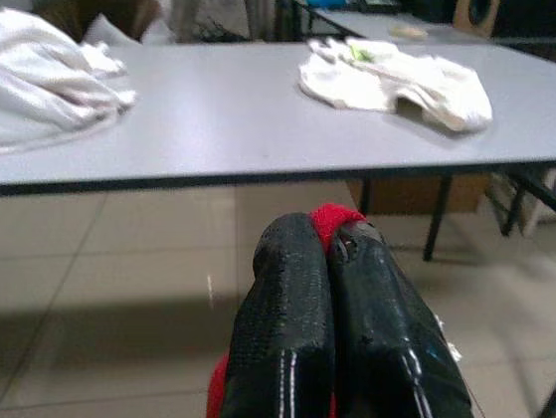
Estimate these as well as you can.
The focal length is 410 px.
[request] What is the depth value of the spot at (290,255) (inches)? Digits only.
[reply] 2.9
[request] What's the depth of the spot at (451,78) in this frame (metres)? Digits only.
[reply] 0.621
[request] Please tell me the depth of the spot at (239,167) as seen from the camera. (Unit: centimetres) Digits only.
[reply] 41.7
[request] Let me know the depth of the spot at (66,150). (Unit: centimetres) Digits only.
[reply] 44.2
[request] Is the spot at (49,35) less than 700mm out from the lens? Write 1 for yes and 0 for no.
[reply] 1
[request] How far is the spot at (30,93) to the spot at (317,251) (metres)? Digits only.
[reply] 0.499
